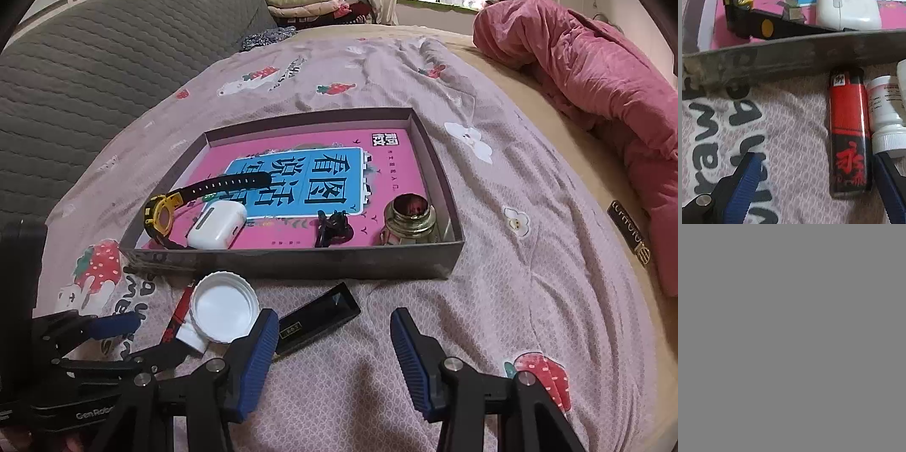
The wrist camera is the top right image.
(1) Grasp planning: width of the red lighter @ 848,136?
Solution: 2.3 cm
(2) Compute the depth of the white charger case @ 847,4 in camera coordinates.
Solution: 13.3 cm
